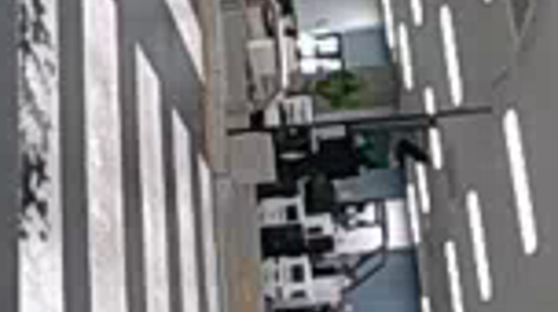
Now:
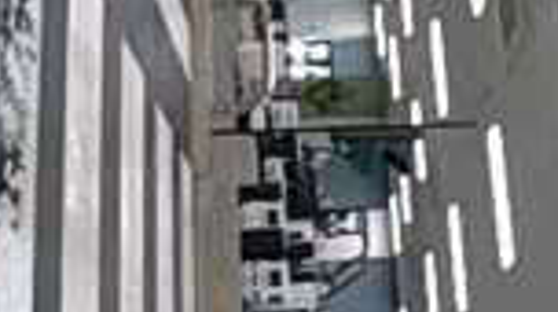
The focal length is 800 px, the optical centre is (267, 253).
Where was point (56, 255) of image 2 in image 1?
[84, 262]
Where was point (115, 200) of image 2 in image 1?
[137, 204]
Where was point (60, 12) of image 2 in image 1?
[75, 22]
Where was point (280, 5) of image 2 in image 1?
[288, 0]
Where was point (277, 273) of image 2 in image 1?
[298, 268]
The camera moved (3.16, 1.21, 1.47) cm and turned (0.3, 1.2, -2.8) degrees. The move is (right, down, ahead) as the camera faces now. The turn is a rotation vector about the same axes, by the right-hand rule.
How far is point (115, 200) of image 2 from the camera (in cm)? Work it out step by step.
Match in image 1: (137, 204)
Lens distortion: small
With the camera's turn undone = (137, 204) rotated by (-0.3, -1.2, 2.8) degrees = (122, 201)
Shift in x = 122 - 115 = 7 px, too small to triangulate
Depth ~ 396.9 cm
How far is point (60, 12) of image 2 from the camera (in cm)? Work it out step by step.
Match in image 1: (75, 22)
Lens distortion: small
With the camera's turn undone = (75, 22) rotated by (-0.3, -1.2, 2.8) degrees = (69, 16)
Shift in x = 69 - 60 = 9 px, too small to triangulate
Depth ~ 329.5 cm
